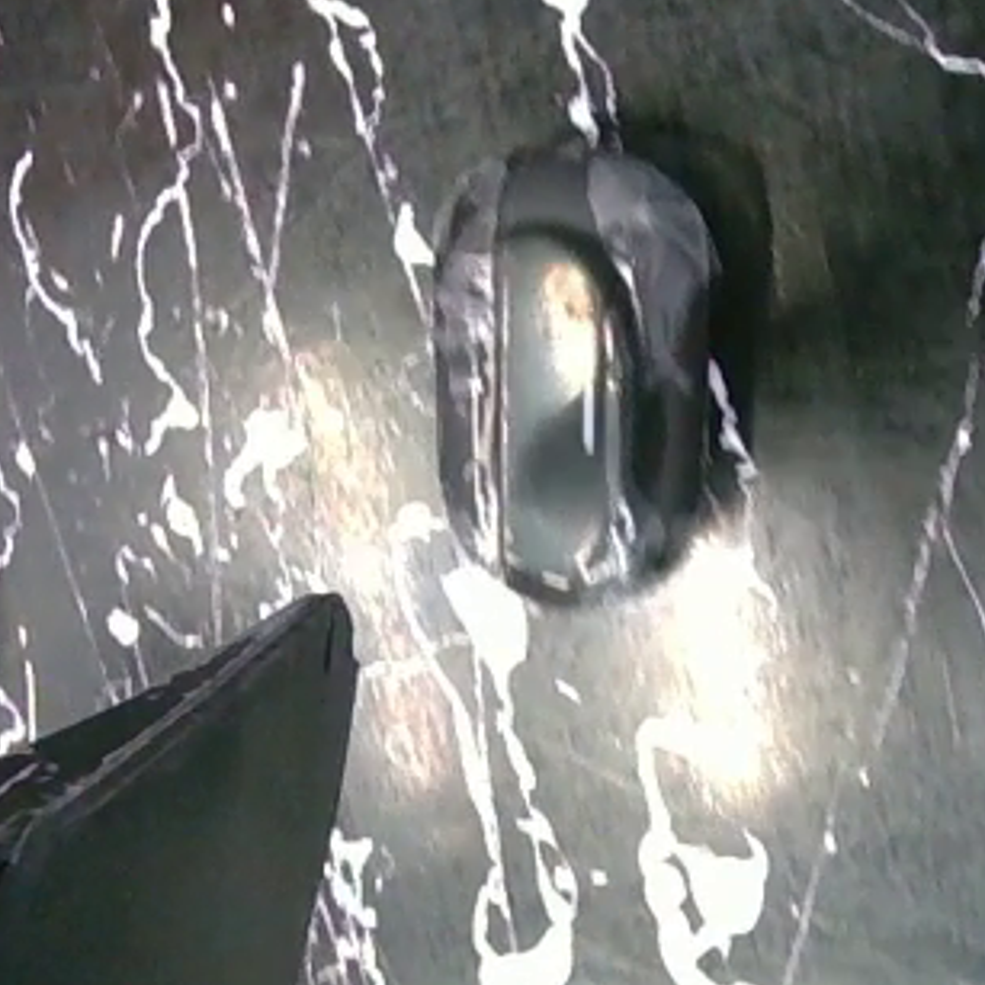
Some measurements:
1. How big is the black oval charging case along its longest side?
Roughly 0.06m
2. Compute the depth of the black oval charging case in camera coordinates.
Roughly 0.16m
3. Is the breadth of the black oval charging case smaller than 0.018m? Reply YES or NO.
NO
